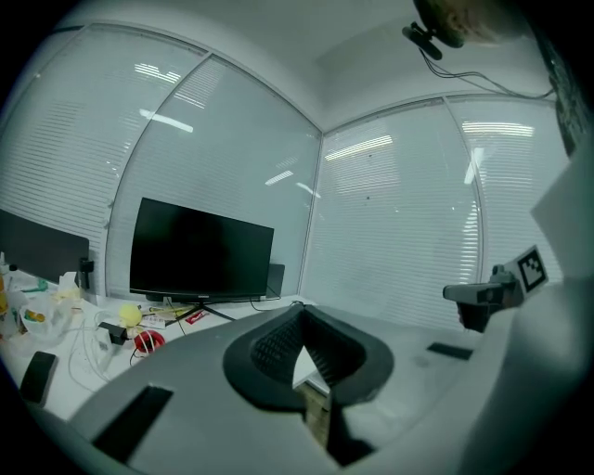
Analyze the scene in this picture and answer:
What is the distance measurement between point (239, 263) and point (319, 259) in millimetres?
633

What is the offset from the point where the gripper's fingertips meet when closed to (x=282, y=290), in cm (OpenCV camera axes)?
(-13.0, 36.2, 92.9)

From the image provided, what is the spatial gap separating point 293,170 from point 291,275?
840 mm

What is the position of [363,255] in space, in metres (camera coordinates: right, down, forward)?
(0.414, 0.118, 0.843)

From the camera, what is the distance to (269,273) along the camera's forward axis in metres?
0.903

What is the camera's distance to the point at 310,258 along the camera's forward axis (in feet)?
3.753

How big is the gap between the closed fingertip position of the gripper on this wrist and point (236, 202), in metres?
0.800

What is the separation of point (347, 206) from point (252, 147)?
771 mm

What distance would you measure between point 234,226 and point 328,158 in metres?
1.066

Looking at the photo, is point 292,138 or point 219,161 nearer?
point 219,161

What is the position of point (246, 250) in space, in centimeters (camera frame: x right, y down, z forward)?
(-25.0, 6.6, 64.8)

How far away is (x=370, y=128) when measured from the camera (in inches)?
35.91

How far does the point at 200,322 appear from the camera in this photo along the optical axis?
471mm

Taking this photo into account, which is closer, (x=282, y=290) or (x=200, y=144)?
(x=200, y=144)

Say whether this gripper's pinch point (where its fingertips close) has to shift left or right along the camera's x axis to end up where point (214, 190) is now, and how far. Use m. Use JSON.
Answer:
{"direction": "left", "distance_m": 0.465}

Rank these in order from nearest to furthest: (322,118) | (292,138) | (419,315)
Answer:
(419,315)
(292,138)
(322,118)

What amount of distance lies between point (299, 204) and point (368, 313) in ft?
3.023

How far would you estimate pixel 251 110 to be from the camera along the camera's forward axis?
0.761 m

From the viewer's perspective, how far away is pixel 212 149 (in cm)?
64.1

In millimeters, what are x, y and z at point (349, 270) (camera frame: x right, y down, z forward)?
(340, 222, 892)

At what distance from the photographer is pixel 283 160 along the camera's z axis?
3.230ft

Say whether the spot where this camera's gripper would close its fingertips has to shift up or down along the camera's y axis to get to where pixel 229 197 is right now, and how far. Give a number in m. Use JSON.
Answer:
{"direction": "up", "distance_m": 0.284}

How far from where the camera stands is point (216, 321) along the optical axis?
1.703 ft

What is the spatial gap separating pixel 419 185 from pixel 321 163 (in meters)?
0.861

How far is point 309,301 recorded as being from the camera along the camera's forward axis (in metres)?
1.001

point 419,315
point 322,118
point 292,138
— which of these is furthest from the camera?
point 322,118

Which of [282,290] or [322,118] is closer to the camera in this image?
[282,290]
